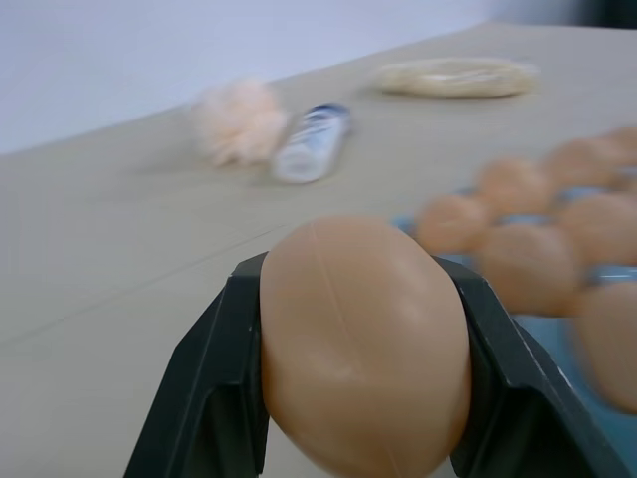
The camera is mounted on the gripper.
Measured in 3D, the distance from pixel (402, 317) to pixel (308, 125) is 13.3 inches.
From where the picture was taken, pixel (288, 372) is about 2.4 inches away.
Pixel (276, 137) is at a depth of 15.2 inches.
